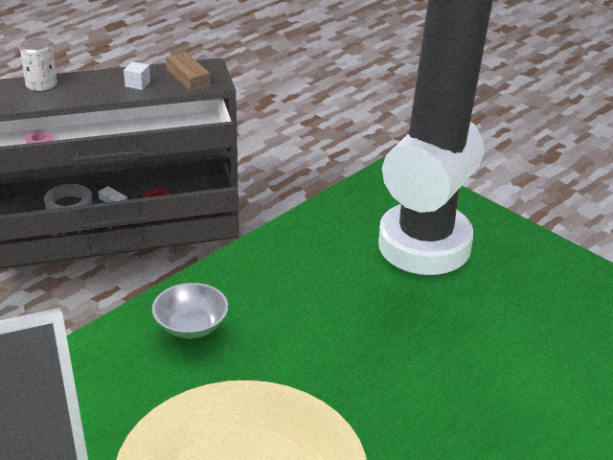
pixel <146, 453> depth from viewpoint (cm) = 104
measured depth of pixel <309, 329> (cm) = 120
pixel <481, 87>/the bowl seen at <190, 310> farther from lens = pixel <481, 87>
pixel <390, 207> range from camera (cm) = 139
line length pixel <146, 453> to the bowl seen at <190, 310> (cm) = 22
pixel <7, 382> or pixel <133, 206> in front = pixel <7, 382>
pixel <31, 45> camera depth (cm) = 255
